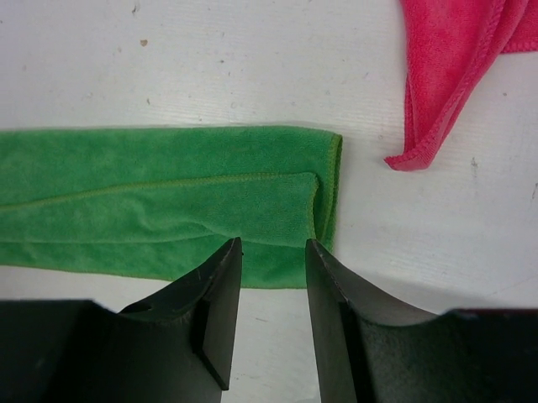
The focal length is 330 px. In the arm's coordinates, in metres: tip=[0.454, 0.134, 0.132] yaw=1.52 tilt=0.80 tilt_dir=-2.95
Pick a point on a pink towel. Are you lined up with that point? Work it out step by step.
Pink towel: at (456, 37)
Spot straight below the gripper: (306, 217)
Offset right in the image: about 0.094 m
Offset up in the image: about 0.117 m
Image right, in the arm's axes = (cos(yaw), sin(yaw)) = (cos(1.52), sin(1.52)) = (0.051, 0.999)
Image up, in the arm's axes = (-sin(yaw), cos(yaw)) = (-0.999, 0.051)
Move = offset right * image right + offset up * image up = 0.094 * (0.051, 0.999) + 0.117 * (-0.999, 0.051) = (-0.112, 0.100) m
Target = tip + move = (0.454, 0.134) + (-0.112, 0.100) = (0.342, 0.234) m
Distance to move = sqrt((-0.112)^2 + 0.100^2) = 0.150 m
Lined up (within 0.02 m)? 0.150 >= 0.02, so no
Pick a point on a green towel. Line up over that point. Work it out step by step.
Green towel: at (120, 201)
Spot straight below the gripper: (306, 217)
Offset right in the image: about -0.172 m
Offset up in the image: about 0.006 m
Image right, in the arm's axes = (cos(yaw), sin(yaw)) = (cos(1.52), sin(1.52)) = (0.051, 0.999)
Image up, in the arm's axes = (-sin(yaw), cos(yaw)) = (-0.999, 0.051)
Move = offset right * image right + offset up * image up = -0.172 * (0.051, 0.999) + 0.006 * (-0.999, 0.051) = (-0.015, -0.172) m
Target = tip + move = (0.454, 0.134) + (-0.015, -0.172) = (0.439, -0.038) m
Distance to move = sqrt((-0.015)^2 + (-0.172)^2) = 0.173 m
Lined up before moving (within 0.02 m)? 0.173 >= 0.02, so no
